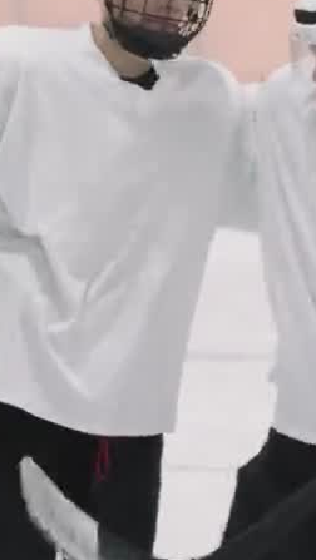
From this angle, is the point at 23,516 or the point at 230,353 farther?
the point at 230,353

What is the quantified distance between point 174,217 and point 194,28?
21 centimetres

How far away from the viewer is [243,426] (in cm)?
312

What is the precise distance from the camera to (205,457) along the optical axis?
2.88 meters

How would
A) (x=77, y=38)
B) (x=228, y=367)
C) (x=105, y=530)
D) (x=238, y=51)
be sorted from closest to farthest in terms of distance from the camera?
1. (x=105, y=530)
2. (x=77, y=38)
3. (x=228, y=367)
4. (x=238, y=51)

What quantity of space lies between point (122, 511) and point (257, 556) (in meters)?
0.32

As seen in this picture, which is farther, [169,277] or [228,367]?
[228,367]

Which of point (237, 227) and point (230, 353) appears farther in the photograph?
point (230, 353)

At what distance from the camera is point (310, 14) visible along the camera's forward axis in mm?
1445

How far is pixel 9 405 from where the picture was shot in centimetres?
148

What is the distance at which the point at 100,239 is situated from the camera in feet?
4.85

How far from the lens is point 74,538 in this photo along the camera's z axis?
4.19ft

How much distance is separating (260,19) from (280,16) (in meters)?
0.16

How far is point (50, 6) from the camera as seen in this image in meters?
10.7

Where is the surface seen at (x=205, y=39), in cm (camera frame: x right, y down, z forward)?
(37, -189, 1070)

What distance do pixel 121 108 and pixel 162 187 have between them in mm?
97

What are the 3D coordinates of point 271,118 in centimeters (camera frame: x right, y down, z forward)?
(13, -18, 154)

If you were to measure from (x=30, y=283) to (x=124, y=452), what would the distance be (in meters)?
0.22

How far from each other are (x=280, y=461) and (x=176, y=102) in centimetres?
43

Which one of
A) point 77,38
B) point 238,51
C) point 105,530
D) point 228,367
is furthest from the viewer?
point 238,51

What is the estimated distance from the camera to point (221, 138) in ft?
5.06

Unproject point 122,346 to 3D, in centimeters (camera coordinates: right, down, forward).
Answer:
(-4, 7, 149)

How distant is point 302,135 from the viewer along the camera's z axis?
1.51 meters
